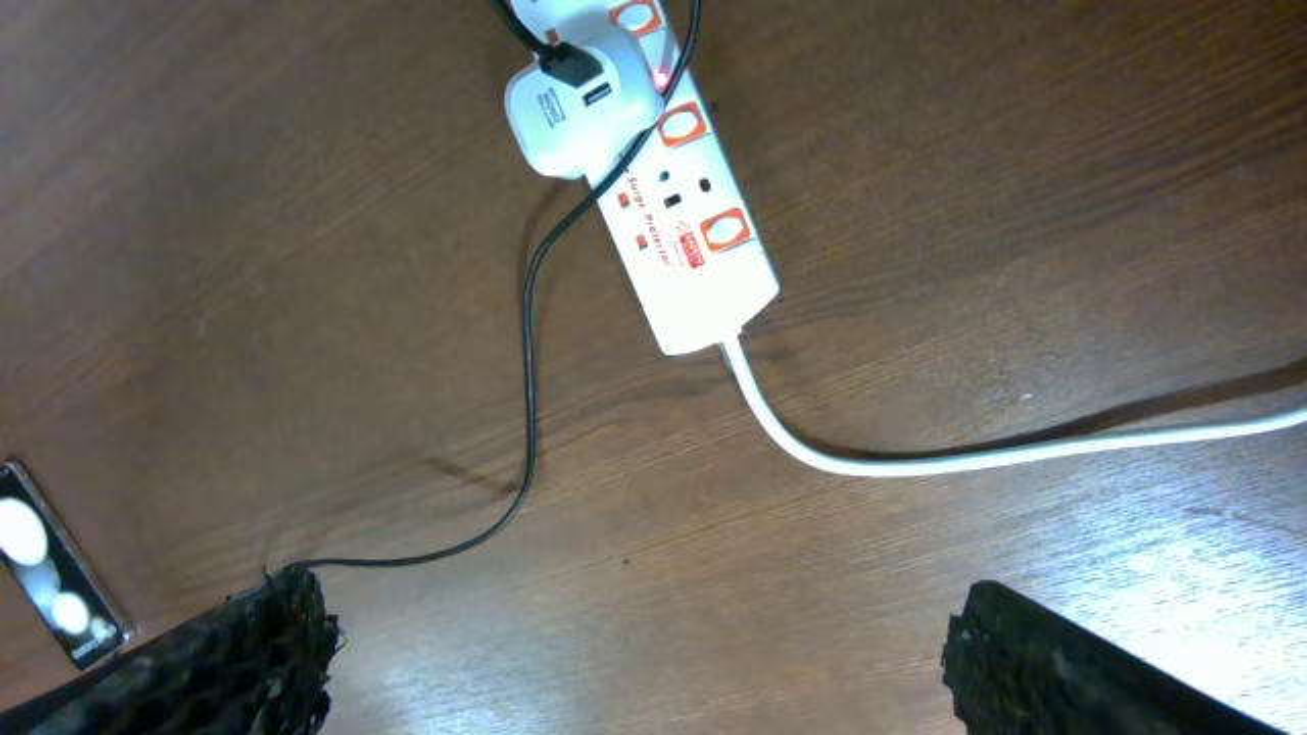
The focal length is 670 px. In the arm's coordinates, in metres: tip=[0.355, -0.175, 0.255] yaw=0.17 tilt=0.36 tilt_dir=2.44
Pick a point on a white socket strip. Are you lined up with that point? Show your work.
White socket strip: at (679, 217)
Spot straight below the gripper: (769, 357)
Error right in the image ≈ -0.045 m
Error up in the image ≈ 0.071 m
Image right, in the arm's axes = (cos(yaw), sin(yaw)) = (cos(0.17), sin(0.17)) = (0.986, 0.169)
Image up, in the arm's axes = (-sin(yaw), cos(yaw)) = (-0.169, 0.986)
Move = error right * image right + error up * image up = -0.045 * (0.986, 0.169) + 0.071 * (-0.169, 0.986) = (-0.056, 0.062) m
New position = tip + move = (0.355, -0.175) + (-0.056, 0.062) = (0.299, -0.113) m
Distance to move = sqrt((-0.056)^2 + 0.062^2) = 0.084 m
Lined up (within 0.02 m)? 0.084 >= 0.02, so no
